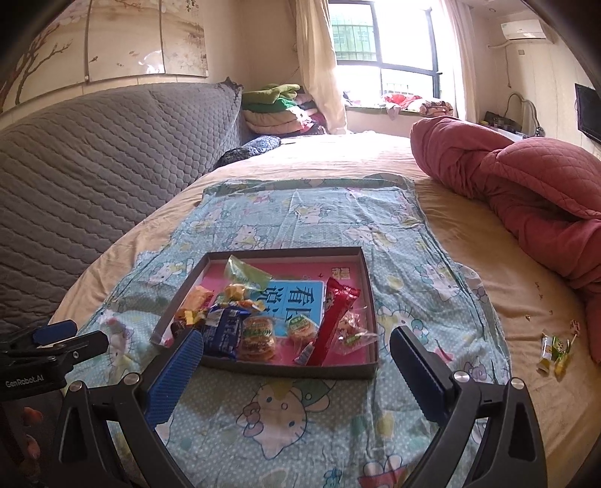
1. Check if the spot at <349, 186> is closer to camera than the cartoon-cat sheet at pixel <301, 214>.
no
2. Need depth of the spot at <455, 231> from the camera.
roughly 45.1 centimeters
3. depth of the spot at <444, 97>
roughly 215.6 centimeters
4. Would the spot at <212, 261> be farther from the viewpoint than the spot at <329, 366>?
yes
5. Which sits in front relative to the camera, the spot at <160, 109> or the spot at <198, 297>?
the spot at <198, 297>
